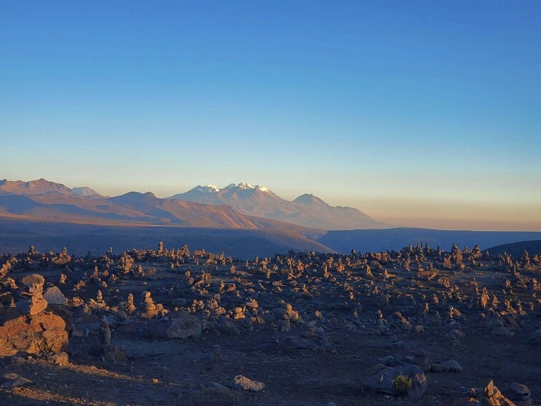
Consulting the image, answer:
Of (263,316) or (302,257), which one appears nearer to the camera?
(263,316)

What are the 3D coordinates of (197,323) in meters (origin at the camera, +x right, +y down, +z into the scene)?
(-2.23, 3.66, 17.41)

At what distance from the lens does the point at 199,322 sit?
57.7 feet

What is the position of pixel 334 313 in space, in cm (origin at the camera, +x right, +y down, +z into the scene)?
(255, 441, 2274)

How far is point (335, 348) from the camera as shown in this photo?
1643 centimetres

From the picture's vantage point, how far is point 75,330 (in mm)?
16420

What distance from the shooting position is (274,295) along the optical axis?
2573cm

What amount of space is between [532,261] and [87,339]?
28652 millimetres

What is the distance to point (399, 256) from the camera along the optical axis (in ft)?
120

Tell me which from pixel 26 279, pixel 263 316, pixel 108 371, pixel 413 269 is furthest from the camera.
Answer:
pixel 413 269

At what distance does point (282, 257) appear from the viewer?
126 ft

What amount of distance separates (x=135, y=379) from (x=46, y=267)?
24401 mm

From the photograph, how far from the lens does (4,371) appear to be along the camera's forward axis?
10.6 m

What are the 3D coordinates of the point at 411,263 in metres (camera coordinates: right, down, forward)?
(8.41, 3.61, 34.07)

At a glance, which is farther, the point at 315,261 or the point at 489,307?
the point at 315,261

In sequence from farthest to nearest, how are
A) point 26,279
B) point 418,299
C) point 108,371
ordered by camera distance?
point 418,299
point 26,279
point 108,371

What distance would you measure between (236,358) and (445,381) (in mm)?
5170

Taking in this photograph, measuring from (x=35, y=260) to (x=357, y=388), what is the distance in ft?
95.0

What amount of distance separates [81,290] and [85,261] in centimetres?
925

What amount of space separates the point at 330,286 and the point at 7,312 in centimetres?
1664

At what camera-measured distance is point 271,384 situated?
12.5 metres

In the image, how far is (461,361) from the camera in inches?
613

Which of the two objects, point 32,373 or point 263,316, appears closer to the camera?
point 32,373
